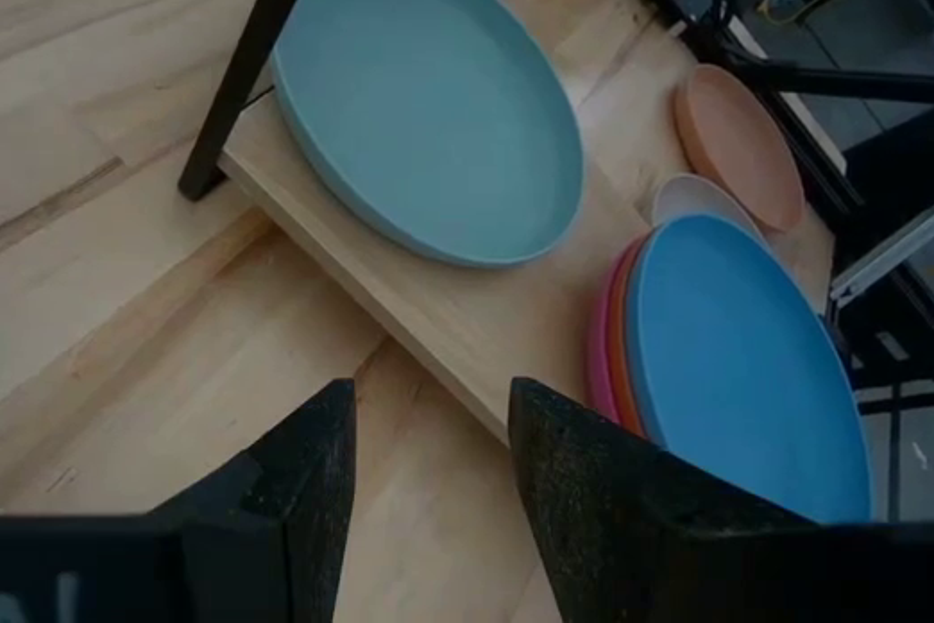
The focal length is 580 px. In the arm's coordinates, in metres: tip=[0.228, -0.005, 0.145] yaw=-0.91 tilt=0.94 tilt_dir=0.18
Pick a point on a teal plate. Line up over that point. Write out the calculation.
Teal plate: at (428, 111)
Going straight down, the gripper lands at: (209, 495)
Gap right in the picture ~ 0.070 m
Gap up in the picture ~ 0.186 m
Picture right, in the arm's axes = (cos(yaw), sin(yaw)) = (cos(-0.91), sin(-0.91)) = (0.614, -0.790)
Picture up, in the arm's axes = (-sin(yaw), cos(yaw)) = (0.790, 0.614)
Move = gap right * picture right + gap up * picture up = 0.070 * (0.614, -0.790) + 0.186 * (0.790, 0.614) = (0.190, 0.059) m
Goal = tip + move = (0.228, -0.005) + (0.190, 0.059) = (0.418, 0.054) m
Length of the move = sqrt(0.190**2 + 0.059**2) = 0.199 m
Already lined up (within 0.02 m)? 0.199 >= 0.02, so no
